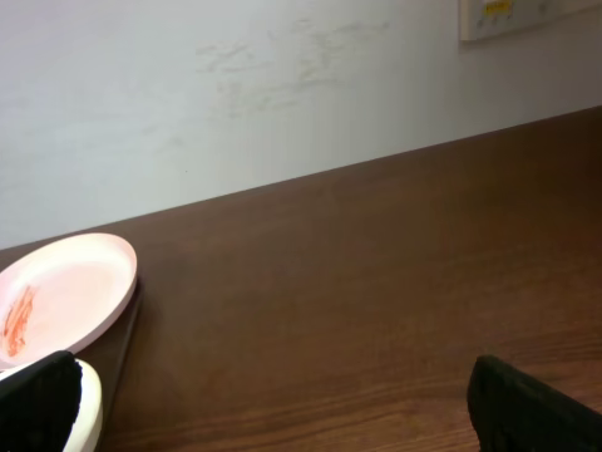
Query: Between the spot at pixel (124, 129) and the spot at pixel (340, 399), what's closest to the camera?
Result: Should be the spot at pixel (340, 399).
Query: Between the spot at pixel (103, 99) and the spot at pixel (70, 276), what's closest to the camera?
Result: Should be the spot at pixel (70, 276).
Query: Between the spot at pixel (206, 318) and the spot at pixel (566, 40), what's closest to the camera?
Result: Should be the spot at pixel (206, 318).
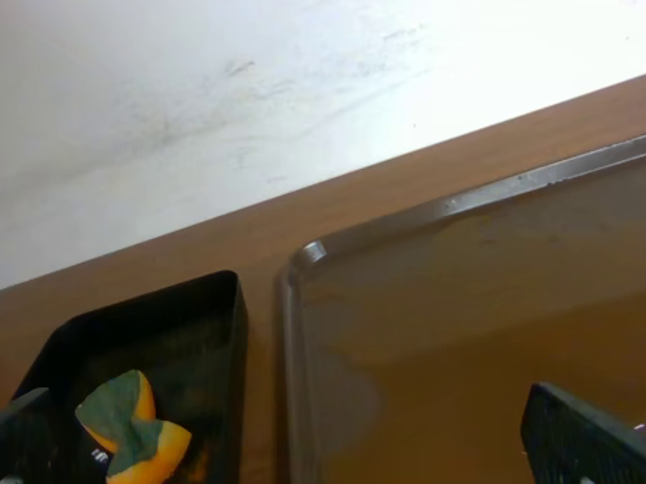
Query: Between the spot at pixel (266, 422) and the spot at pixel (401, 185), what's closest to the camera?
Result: Should be the spot at pixel (266, 422).
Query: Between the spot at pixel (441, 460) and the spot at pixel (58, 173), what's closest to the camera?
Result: Should be the spot at pixel (441, 460).
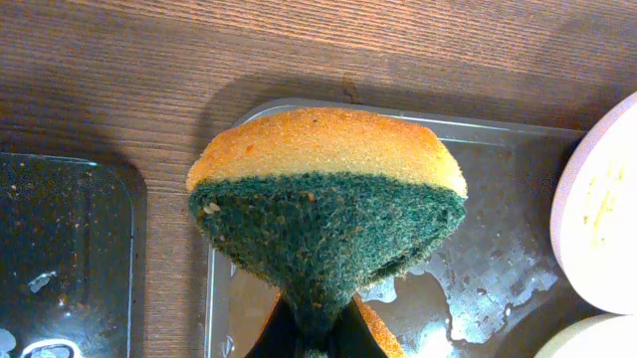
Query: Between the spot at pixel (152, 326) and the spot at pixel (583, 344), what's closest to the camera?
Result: Should be the spot at pixel (152, 326).
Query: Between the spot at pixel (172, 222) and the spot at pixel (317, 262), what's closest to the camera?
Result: Should be the spot at pixel (317, 262).
